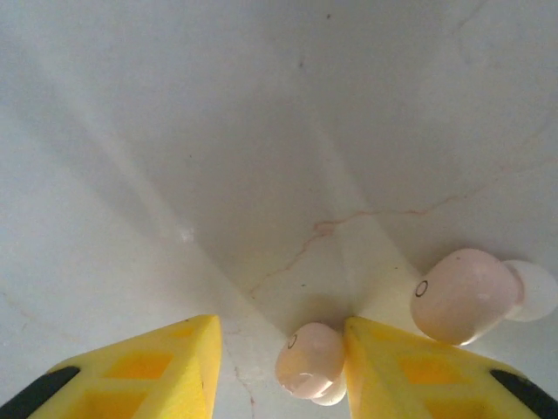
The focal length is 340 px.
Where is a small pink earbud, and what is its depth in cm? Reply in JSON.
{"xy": [473, 290], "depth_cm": 7.0}
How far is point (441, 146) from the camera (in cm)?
6.4
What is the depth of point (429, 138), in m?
0.063
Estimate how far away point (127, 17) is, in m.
0.062
